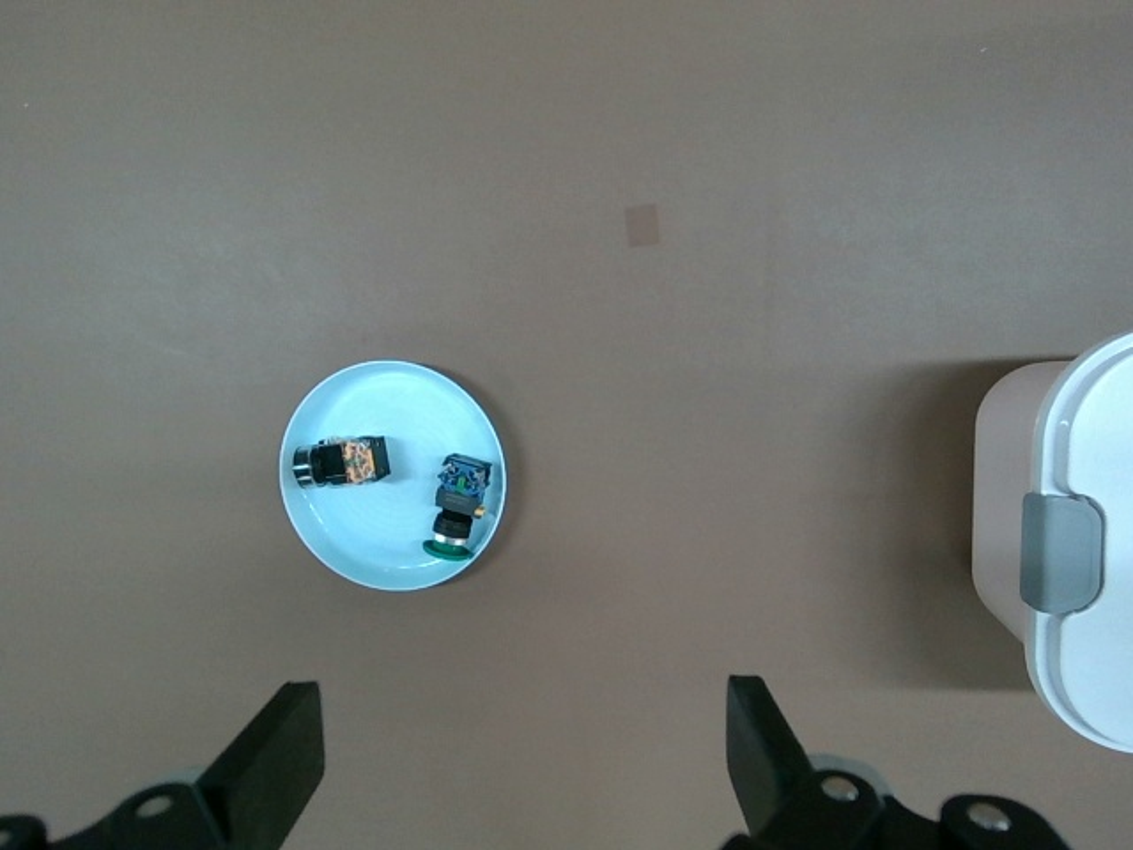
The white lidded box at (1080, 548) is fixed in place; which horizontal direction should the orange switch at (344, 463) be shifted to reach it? Right
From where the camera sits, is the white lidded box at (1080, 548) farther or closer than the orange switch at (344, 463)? Closer
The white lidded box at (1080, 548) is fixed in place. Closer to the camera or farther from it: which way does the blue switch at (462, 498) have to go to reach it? Closer
